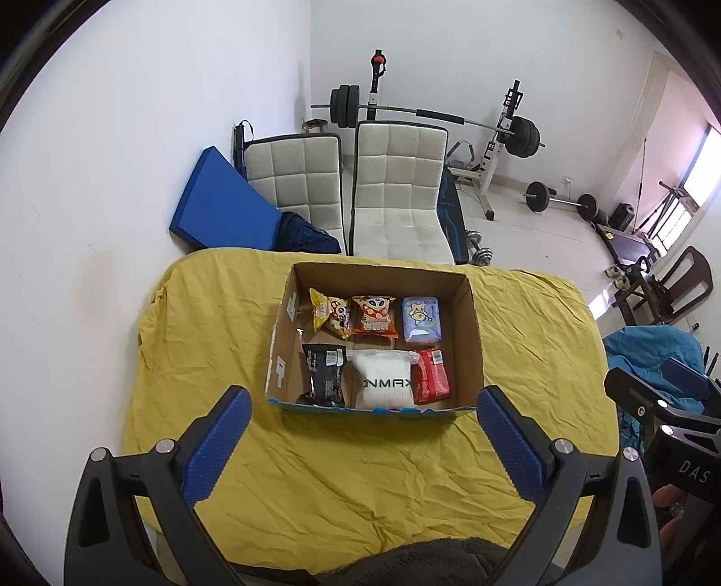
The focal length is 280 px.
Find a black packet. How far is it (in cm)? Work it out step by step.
Position in the image: (322, 374)
Edge pixels: (321, 406), (327, 344)
Size in the image = sqrt((327 - 321)^2 + (406 - 344)^2) = 62 px
Physical size ≈ 11.3 cm
Distance = focal length * physical size / size in the image = 280 * 11.3 / 62 = 51.0 cm
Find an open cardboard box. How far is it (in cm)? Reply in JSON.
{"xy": [471, 334], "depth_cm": 45.8}
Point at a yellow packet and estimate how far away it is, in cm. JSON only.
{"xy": [329, 313], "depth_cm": 50.5}
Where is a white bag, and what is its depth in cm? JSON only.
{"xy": [388, 379], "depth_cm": 43.9}
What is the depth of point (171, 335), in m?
0.489
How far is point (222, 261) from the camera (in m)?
0.618
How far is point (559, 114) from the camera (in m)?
1.429
